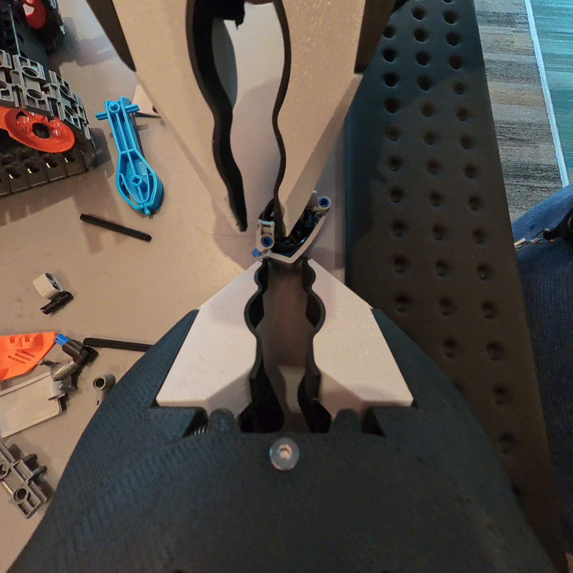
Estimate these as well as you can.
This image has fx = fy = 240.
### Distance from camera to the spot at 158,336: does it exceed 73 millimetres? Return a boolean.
true

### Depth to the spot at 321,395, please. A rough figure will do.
approximately 7 centimetres

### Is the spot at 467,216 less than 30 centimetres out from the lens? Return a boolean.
true

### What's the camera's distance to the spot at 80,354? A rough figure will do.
approximately 13 centimetres

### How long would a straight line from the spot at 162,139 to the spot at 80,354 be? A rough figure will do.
approximately 15 centimetres

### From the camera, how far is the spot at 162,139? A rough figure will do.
approximately 17 centimetres

